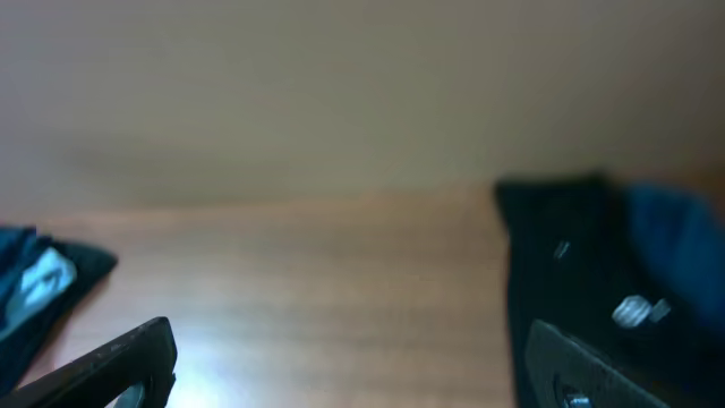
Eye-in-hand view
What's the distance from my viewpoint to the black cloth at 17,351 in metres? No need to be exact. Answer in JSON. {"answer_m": 0.51}
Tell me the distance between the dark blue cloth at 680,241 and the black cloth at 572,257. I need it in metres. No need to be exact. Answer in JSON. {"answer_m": 0.12}
